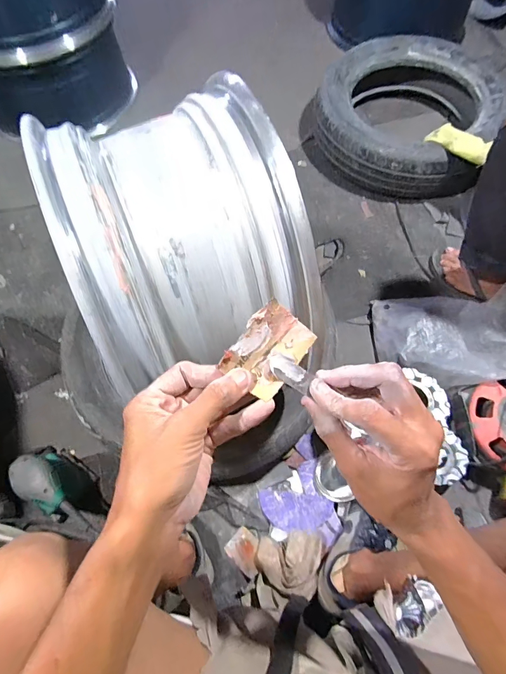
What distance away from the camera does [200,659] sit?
0.353 m

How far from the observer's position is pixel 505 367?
0.734m

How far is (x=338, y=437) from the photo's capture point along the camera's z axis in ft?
0.936

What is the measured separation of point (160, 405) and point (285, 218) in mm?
240

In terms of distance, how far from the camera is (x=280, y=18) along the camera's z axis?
1394mm

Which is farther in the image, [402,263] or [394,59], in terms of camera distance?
[394,59]

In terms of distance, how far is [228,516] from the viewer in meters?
0.701

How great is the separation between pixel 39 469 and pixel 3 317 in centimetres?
45.5

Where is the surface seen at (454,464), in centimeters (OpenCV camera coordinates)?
(39.0, 25.1, 72.1)

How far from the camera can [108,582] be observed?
8.62 inches

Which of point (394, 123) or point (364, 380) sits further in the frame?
point (394, 123)

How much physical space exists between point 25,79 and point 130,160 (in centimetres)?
110.1

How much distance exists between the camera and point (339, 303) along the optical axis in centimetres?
96.2

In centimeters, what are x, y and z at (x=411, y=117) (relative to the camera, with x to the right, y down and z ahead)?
(48.3, -66.6, 120.3)

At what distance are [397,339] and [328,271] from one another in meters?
0.244

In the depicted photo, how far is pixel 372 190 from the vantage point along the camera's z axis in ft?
3.563

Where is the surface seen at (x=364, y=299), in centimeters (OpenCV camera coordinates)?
(28.0, -9.1, 96.3)

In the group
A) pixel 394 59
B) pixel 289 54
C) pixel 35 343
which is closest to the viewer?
pixel 35 343

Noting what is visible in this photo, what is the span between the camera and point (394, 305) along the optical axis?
0.888 meters

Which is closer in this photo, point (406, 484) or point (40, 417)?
point (406, 484)

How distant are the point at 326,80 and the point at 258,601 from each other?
49.02 inches

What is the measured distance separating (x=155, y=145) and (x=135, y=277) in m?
0.162

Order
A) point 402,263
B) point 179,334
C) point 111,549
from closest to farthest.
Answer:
point 111,549 → point 179,334 → point 402,263
